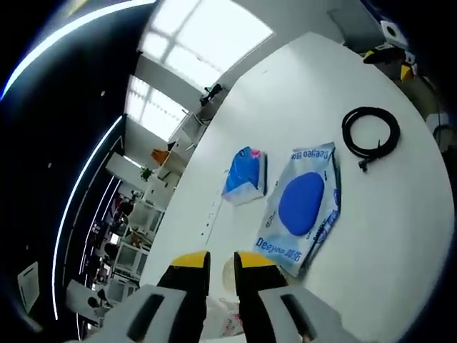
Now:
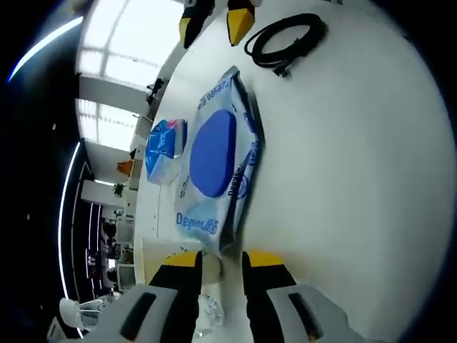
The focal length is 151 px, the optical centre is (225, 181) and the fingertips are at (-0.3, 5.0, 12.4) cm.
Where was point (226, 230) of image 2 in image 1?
[305, 260]
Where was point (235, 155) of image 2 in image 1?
[319, 212]
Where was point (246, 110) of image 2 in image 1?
[336, 186]
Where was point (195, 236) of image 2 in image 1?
[277, 259]
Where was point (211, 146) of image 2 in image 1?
[303, 198]
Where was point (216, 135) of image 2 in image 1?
[307, 191]
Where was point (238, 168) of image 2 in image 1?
[323, 224]
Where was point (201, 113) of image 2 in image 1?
[294, 164]
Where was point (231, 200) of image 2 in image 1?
[314, 243]
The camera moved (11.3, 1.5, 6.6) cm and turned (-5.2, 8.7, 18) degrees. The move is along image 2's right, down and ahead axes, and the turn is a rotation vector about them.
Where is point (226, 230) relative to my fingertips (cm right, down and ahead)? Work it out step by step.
Same point in image 1: (305, 260)
Lens distortion: too large to triangulate
Depth by eye ≈ 14.1 cm
Right of the camera = (x - centre x) × depth / focal length = (226 - 225) × 14.1 / 151 = 0.1 cm
Down from the camera = (y - centre y) × depth / focal length = (230 - 181) × 14.1 / 151 = 4.6 cm
From the fingertips = (right, down, depth) - fingertips = (0.1, 4.6, 14.1) - (-0.3, 5.0, 12.4) = (0.4, -0.4, 1.7) cm
Between the fingers? no
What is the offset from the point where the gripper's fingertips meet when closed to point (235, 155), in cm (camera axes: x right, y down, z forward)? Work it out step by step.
Same point in image 1: (319, 212)
Lens distortion: too large to triangulate
Depth by eye ≈ 15.9 cm
Right of the camera = (x - centre x) × depth / focal length = (235 - 225) × 15.9 / 151 = 1.1 cm
Down from the camera = (y - centre y) × depth / focal length = (155 - 181) × 15.9 / 151 = -2.7 cm
From the fingertips = (right, down, depth) - fingertips = (1.1, -2.7, 15.9) - (-0.3, 5.0, 12.4) = (1.4, -7.7, 3.5) cm
Between the fingers? no
